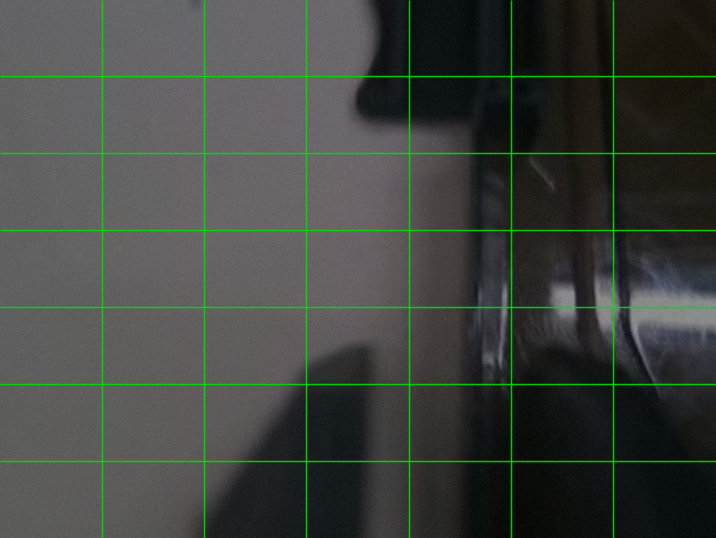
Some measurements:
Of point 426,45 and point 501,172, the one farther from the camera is point 426,45.
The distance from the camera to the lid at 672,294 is 10.0 centimetres.
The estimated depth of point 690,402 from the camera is 9.3 centimetres.
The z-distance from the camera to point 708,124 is 10.9 centimetres.
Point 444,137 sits 12.4 centimetres from the camera.
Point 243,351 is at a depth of 10.7 centimetres.
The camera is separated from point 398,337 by 11.1 centimetres.
